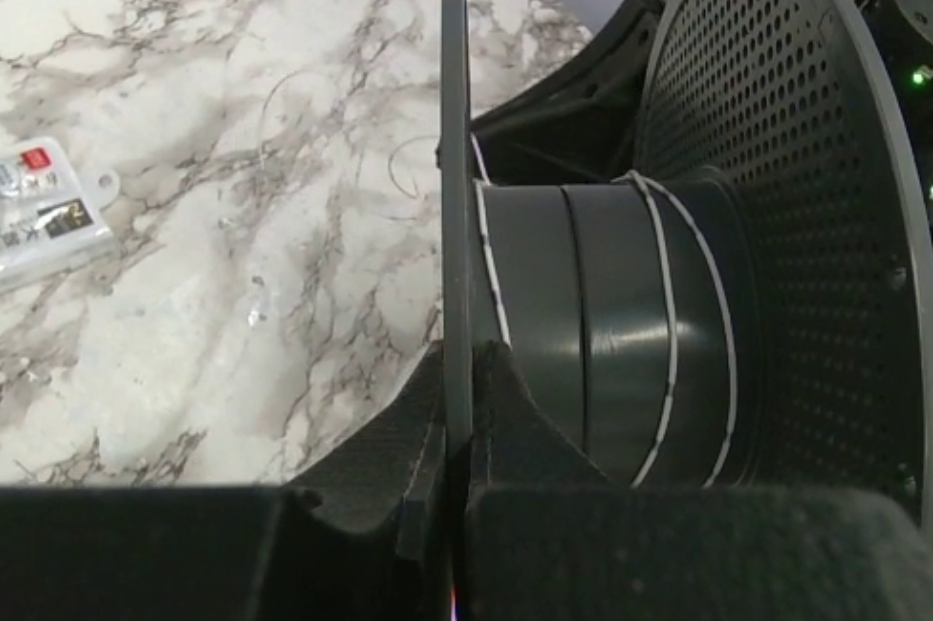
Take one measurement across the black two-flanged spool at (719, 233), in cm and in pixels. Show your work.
Physical size: about 6.9 cm
Opposite edges: (443, 239), (927, 230)
Size in the image = sqrt((927 - 443)^2 + (239 - 230)^2) = 484 px
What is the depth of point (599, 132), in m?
0.351
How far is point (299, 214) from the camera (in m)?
0.530
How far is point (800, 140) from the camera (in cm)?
13.8
